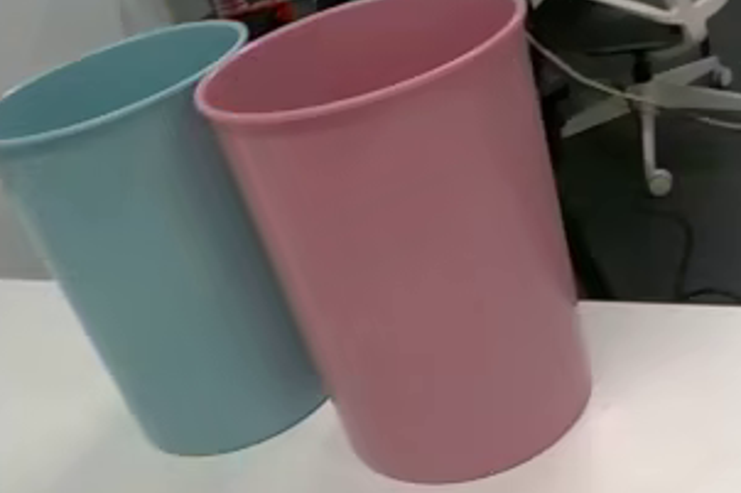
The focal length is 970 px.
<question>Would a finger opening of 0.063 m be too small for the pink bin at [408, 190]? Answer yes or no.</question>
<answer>Yes</answer>
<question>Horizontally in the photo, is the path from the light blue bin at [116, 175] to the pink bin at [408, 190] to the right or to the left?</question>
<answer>right</answer>
